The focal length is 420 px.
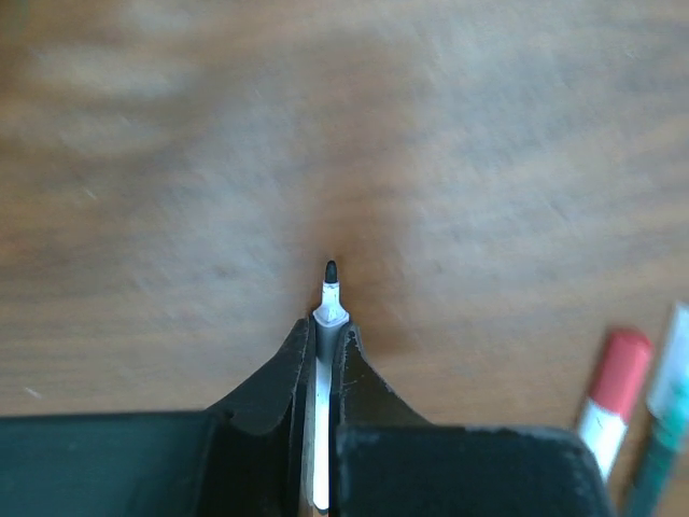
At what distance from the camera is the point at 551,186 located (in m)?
0.133

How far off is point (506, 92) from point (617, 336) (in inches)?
3.73

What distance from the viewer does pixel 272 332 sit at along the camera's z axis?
0.511 feet

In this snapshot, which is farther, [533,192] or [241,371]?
[241,371]

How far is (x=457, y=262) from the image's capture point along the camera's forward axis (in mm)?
144

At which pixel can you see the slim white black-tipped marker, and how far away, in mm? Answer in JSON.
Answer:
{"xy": [329, 310], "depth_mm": 142}

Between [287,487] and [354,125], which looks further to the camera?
[354,125]

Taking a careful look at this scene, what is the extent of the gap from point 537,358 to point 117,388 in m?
0.165

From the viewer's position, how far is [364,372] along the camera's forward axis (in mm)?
97

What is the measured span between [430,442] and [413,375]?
132mm

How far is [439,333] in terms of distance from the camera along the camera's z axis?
0.154 metres

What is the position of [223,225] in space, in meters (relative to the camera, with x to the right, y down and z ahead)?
(-0.043, -0.012, 0.141)

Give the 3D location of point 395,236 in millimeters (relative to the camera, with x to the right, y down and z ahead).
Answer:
(15, -9, 141)

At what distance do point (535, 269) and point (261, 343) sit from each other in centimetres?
10.2

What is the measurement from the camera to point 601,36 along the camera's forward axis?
117 mm

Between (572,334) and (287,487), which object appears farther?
(572,334)

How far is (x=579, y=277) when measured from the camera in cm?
14.4

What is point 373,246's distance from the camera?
0.467 ft
